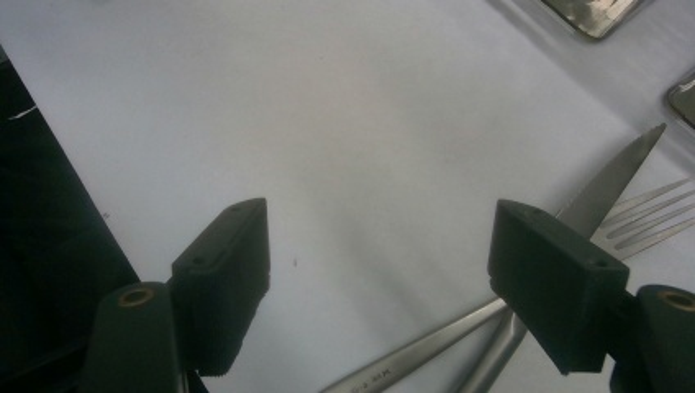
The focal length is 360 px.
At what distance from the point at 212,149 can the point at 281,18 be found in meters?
0.09

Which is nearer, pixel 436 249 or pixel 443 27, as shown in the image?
pixel 436 249

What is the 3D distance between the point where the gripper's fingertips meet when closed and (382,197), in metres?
0.07

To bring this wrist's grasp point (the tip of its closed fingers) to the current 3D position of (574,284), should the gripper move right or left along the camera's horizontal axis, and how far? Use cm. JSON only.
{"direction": "right", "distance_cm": 3.5}

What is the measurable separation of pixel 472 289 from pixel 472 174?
0.187 feet

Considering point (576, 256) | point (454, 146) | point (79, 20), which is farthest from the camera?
point (79, 20)

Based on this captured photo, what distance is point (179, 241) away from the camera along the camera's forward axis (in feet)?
0.56

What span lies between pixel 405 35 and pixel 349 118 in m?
0.06

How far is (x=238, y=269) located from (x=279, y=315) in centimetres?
9.5

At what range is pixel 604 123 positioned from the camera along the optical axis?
18.9cm

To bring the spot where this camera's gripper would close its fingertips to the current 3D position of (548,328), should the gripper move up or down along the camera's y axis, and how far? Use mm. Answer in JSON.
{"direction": "down", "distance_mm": 22}

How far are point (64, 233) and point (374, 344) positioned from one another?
0.669 ft

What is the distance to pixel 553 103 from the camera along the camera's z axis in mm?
192

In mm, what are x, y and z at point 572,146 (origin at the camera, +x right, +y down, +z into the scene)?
(118, -26, 185)

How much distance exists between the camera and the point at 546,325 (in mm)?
76

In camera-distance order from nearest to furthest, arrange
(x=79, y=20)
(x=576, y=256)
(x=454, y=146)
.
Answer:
(x=576, y=256)
(x=454, y=146)
(x=79, y=20)

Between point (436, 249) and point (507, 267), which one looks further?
point (436, 249)

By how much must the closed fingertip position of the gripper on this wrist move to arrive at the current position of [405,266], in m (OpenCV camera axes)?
(0.019, 0.027, 0.057)

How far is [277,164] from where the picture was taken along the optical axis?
18.3cm

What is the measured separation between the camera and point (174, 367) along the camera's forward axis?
5.1cm

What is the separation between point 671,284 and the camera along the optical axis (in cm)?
16.7

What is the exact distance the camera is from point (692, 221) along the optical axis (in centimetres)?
17.4

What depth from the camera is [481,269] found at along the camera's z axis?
0.17 meters

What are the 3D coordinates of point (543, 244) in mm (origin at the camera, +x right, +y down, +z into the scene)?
(42, 10, 76)

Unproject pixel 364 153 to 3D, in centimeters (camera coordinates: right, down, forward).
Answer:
(0.9, -2.2, 18.4)

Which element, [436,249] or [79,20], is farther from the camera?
[79,20]
